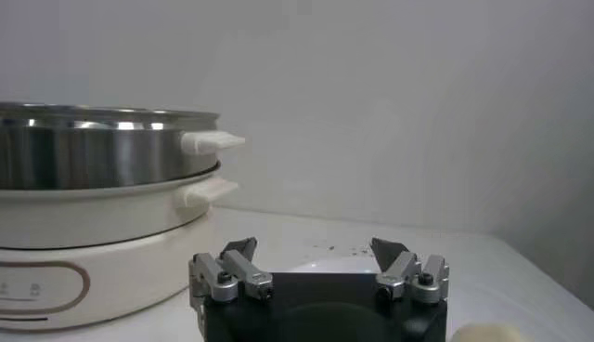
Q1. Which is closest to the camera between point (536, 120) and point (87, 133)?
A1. Point (87, 133)

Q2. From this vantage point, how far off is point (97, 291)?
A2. Approx. 303 millimetres

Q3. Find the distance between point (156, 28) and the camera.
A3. Approx. 671 millimetres

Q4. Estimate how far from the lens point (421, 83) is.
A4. Approx. 600 millimetres

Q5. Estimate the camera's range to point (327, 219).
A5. Approx. 673 millimetres

